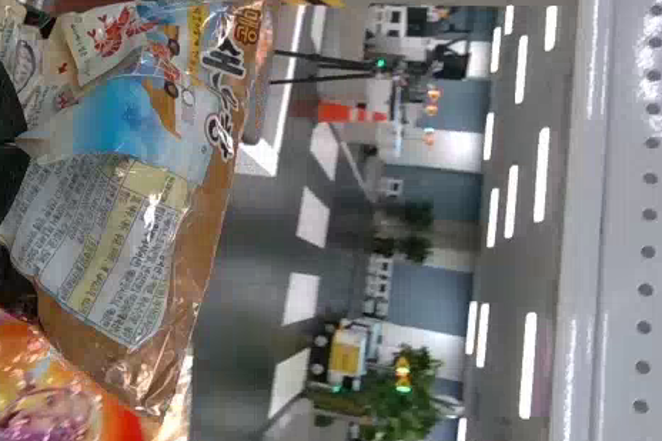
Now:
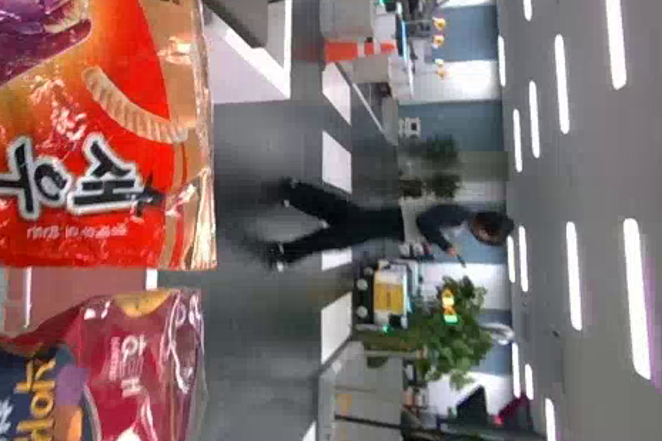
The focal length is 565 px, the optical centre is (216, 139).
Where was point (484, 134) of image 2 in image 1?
[462, 204]
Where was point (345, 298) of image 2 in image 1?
[303, 354]
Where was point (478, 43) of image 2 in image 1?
[468, 116]
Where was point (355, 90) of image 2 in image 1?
[343, 148]
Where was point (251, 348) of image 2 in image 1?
[202, 399]
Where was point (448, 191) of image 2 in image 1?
[419, 255]
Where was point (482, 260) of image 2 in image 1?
[443, 329]
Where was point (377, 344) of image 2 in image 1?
[326, 404]
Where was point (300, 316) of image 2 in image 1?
[255, 368]
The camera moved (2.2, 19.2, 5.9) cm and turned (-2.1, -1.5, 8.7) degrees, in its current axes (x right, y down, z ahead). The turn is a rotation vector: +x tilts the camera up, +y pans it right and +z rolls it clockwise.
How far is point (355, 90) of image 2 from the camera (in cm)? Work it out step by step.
Match in image 1: (343, 148)
Lens distortion: small
Corrected for the turn = (343, 148) rotated by (2.1, 1.5, -8.7) degrees = (357, 107)
Shift in y = 107 - 90 = 17 px
Pixels from centre = 107 - 139 = -32 px
Depth = (focal length * move down - pixels from centre * move ahead) / shift = (565 * 19.2 - (-32) * 5.9) / 17 = (10848 - (-188.8)) / 17 = 11036.8 / 17 = 649.2 cm
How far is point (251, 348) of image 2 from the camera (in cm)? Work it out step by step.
Match in image 1: (202, 399)
Lens distortion: small
Corrected for the turn = (202, 399) rotated by (2.1, 1.5, -8.7) degrees = (254, 373)
Shift in y = 373 - 348 = 25 px
Pixels from centre = 373 - 139 = 234 px
Depth = (focal length * move down - pixels from centre * move ahead) / shift = (565 * 19.2 - 234 * 5.9) / 25 = (10848 - 1380.6) / 25 = 9467.4 / 25 = 378.7 cm
